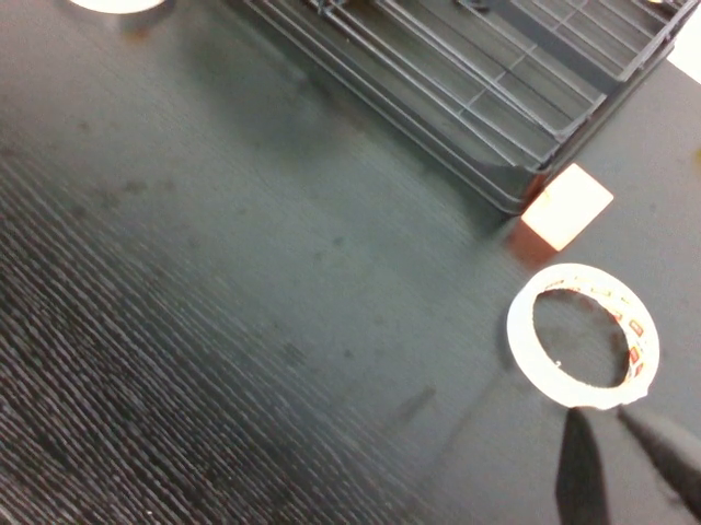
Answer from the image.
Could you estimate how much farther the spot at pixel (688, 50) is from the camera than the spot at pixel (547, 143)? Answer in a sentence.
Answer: Compared with the spot at pixel (547, 143), the spot at pixel (688, 50) is farther from the lens by 11.5 centimeters.
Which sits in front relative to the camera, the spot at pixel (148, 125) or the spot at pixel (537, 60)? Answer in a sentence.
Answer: Weighing the spot at pixel (148, 125) against the spot at pixel (537, 60) for camera distance, the nearer is the spot at pixel (148, 125).
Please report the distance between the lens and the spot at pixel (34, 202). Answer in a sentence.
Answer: The distance between the lens and the spot at pixel (34, 202) is 39.4 centimeters.
